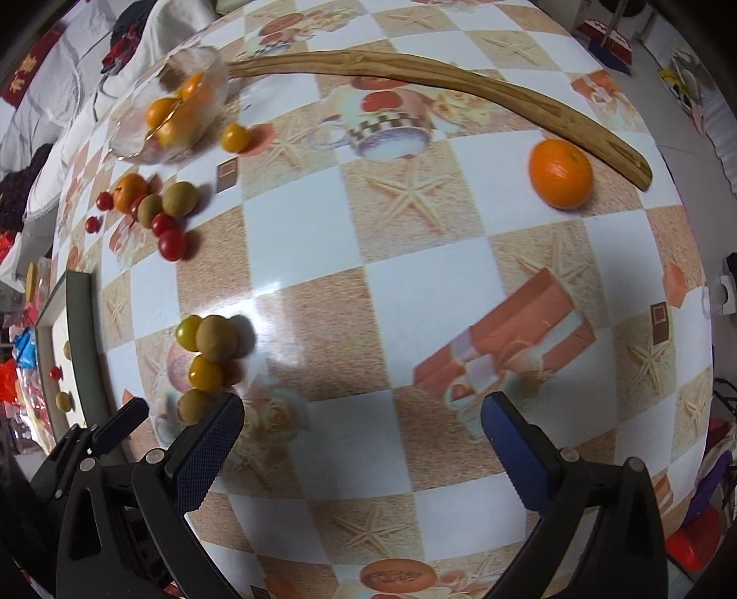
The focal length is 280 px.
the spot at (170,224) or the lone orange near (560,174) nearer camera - The lone orange near (560,174)
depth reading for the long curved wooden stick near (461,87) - 130 mm
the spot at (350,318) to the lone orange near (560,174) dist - 132 mm
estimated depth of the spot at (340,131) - 150 mm
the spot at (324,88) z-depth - 154 mm
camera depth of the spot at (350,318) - 145 mm
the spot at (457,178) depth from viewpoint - 136 mm
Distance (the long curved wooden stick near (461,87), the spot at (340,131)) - 86 mm
